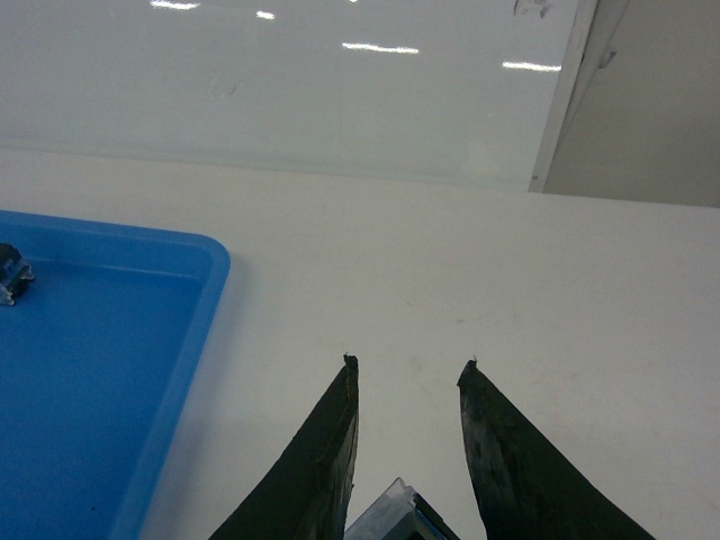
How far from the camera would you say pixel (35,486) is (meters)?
0.254
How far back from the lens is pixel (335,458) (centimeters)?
7.2
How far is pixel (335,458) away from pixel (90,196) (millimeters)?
457
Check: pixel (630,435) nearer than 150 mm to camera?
Nope
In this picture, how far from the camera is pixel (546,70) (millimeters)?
481
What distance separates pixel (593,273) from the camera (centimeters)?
44.3
